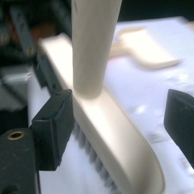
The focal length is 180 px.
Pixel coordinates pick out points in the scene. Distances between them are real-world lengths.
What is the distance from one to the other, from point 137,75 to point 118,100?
8.7 cm

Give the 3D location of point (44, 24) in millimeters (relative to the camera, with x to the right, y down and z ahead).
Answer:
(-58, -79, 195)

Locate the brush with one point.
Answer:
(112, 133)

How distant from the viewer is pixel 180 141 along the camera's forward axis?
0.09 meters

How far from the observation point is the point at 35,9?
0.584ft

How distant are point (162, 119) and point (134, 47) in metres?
0.23

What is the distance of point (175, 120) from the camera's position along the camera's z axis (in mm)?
91

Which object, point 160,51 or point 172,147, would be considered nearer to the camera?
point 172,147

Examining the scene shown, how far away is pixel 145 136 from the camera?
270 millimetres

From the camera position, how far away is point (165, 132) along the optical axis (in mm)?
274

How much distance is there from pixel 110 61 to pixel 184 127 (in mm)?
335

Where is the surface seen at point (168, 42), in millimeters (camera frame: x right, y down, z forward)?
(196, -149, 470)

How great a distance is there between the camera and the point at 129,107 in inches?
12.14

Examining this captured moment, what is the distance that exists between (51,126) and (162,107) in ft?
0.90

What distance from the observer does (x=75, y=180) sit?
22.4 cm

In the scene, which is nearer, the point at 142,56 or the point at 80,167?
the point at 80,167

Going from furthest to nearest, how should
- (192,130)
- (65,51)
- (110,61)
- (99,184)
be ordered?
(110,61) > (99,184) > (65,51) > (192,130)

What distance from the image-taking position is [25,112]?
0.38 m
